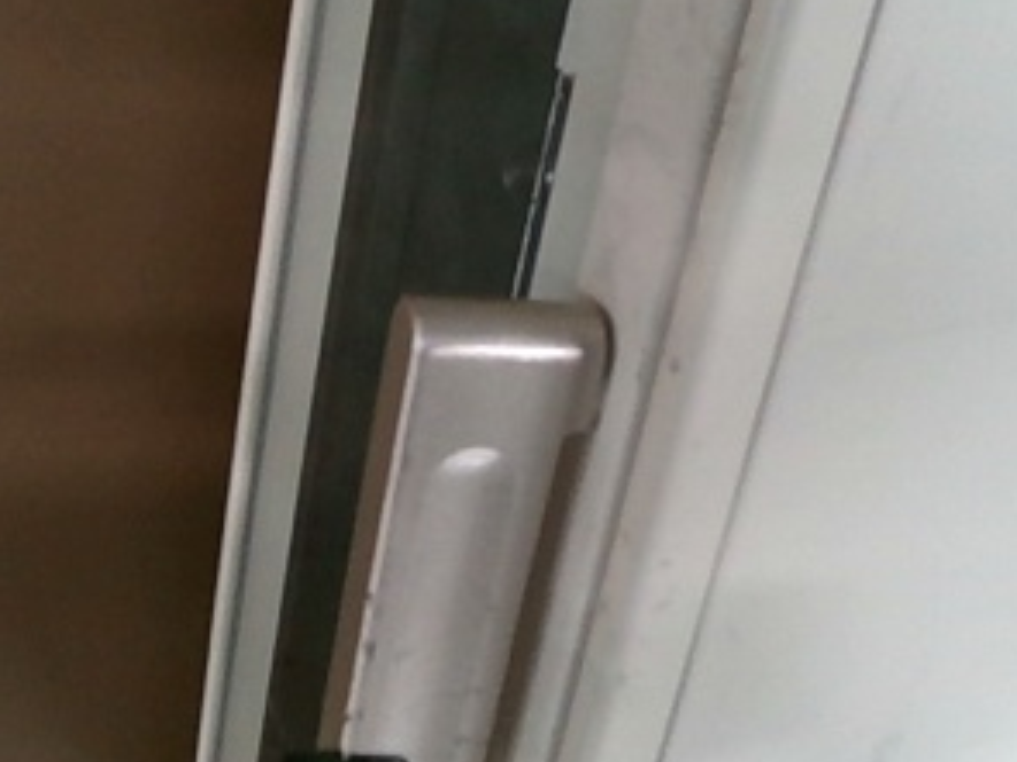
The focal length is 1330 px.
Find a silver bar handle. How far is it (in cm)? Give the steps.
Location: (460, 525)
Edge pixels: (352, 566), (525, 597)
Span in the image = √((525 - 352)² + (597 - 566)²) = 176 px
Actual span ≈ 2.5 cm
Depth = focal length × actual span / span in the image = 1330 × 2.5 / 176 = 18.9 cm
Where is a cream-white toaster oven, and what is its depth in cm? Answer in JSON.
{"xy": [1015, 384], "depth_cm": 18.1}
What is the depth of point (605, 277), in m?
0.176
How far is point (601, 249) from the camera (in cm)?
17.7
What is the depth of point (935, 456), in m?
0.180
